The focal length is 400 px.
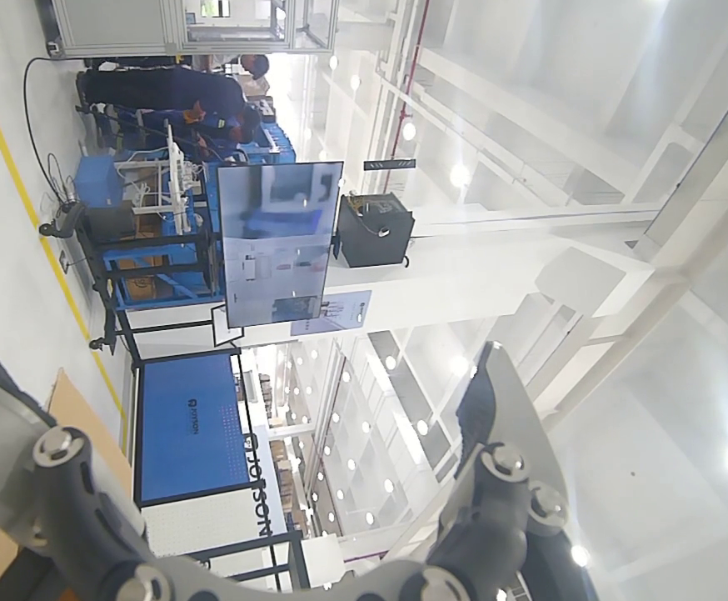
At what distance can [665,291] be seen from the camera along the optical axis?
607.4 cm

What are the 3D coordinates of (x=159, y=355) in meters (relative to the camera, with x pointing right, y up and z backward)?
(-2.089, -0.557, -3.791)

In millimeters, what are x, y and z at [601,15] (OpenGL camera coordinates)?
(3301, 3960, -6135)

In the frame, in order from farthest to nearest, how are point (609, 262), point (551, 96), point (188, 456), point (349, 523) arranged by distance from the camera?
point (349, 523) → point (551, 96) → point (609, 262) → point (188, 456)

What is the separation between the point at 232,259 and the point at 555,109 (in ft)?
21.293

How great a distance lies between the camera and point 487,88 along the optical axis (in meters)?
7.597

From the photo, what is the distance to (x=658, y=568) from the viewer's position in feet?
23.918

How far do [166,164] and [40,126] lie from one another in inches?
42.22

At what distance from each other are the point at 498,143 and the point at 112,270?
24.895 ft

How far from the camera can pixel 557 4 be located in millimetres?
6527

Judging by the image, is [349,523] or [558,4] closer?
[558,4]

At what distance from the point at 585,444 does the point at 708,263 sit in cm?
406.9

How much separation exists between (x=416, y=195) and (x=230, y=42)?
616.9cm

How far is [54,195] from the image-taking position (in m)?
2.252

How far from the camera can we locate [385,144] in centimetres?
884.7

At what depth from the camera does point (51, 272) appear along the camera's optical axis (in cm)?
206.1

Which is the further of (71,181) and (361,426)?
(361,426)

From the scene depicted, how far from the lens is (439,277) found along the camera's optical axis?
456.1 cm

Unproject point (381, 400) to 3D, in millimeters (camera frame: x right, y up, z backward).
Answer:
(377, -2208, -8892)

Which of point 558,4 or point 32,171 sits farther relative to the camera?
point 558,4

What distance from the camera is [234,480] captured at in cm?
312.0

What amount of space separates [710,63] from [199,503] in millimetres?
7634

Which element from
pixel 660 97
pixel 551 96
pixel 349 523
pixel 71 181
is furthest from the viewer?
pixel 349 523
